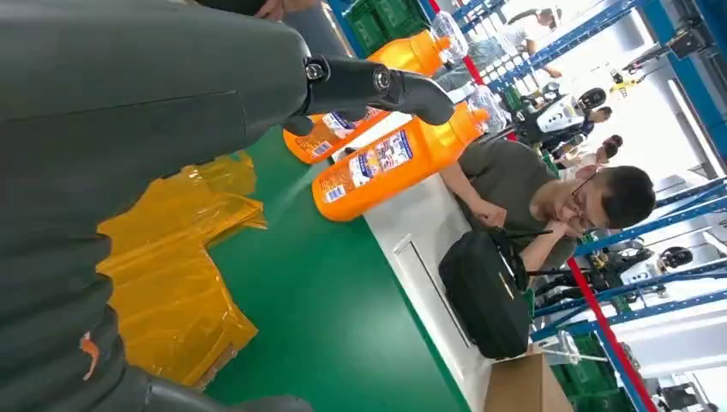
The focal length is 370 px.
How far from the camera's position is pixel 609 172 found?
996 mm

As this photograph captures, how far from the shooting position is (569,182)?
1.081 m

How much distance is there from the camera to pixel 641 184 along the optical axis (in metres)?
0.945

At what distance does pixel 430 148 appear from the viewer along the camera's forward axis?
481mm

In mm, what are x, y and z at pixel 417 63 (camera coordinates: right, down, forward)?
(66, -193, 486)

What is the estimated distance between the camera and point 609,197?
969 mm

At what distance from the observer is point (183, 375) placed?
31.9 centimetres

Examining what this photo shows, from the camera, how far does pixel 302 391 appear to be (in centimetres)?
42.0

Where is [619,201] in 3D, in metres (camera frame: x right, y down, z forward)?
(0.664, -0.018, 0.960)

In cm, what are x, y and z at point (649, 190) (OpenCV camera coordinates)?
(73.1, -4.7, 94.3)

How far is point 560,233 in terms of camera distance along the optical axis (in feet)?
3.418

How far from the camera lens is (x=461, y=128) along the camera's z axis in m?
0.472
